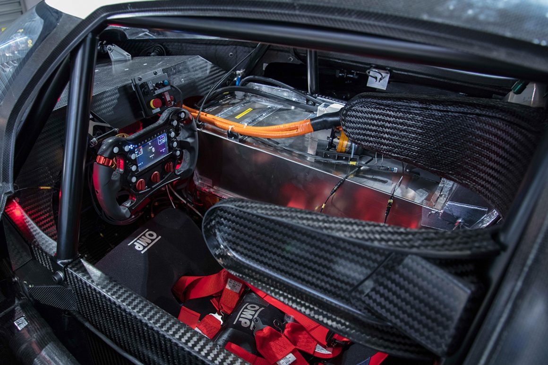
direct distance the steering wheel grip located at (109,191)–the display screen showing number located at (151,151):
15 cm.
